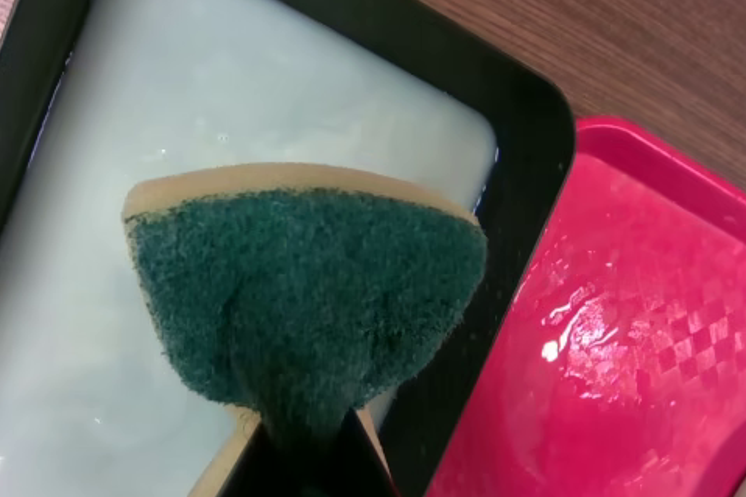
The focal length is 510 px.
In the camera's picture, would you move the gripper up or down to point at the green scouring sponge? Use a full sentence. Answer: In my own camera frame, to point at the green scouring sponge I have to go up.
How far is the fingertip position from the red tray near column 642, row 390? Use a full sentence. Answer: The gap between the jaw tips and the red tray is about 24.9 cm.
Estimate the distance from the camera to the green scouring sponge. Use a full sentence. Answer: The distance from the camera to the green scouring sponge comes out to 7.2 cm.
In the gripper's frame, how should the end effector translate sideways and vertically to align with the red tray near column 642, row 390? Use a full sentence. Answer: To line the gripper up with the red tray near column 642, row 390 in its own frame, it should move 17.6 cm right and 10.9 cm down.
